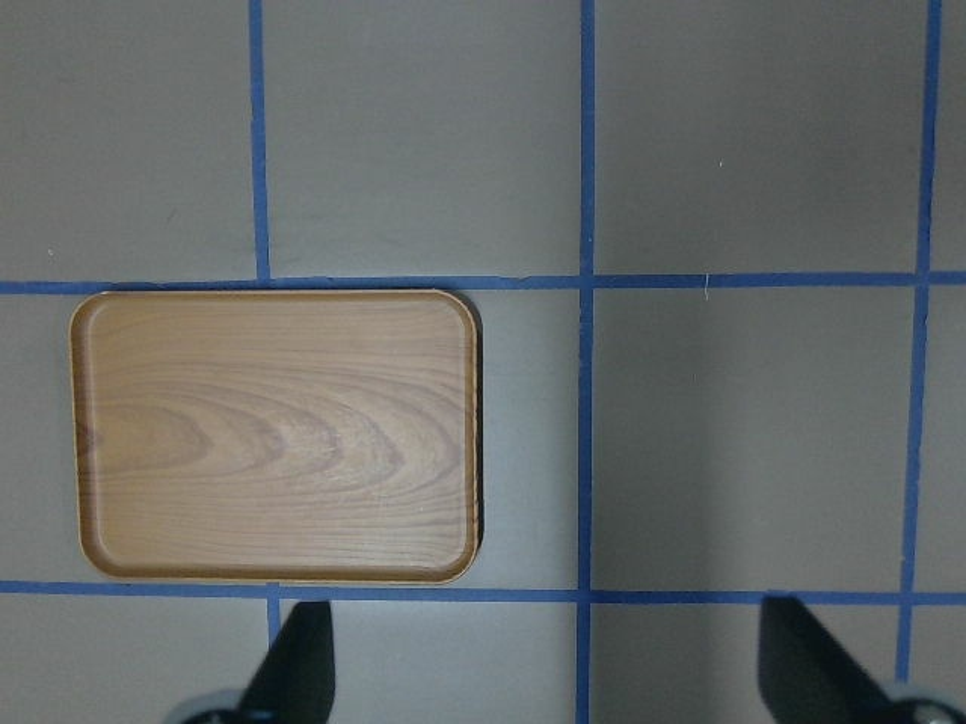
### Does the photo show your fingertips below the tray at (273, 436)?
Yes.

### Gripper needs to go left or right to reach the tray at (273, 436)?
Left for the tray at (273, 436).

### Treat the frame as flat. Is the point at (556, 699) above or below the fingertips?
The point at (556, 699) appears below the fingertips in the frame.

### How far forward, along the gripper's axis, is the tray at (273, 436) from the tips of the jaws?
Approx. 37.3cm.

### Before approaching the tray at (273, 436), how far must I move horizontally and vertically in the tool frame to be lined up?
You'd move 17.6cm left and 3.7cm down.

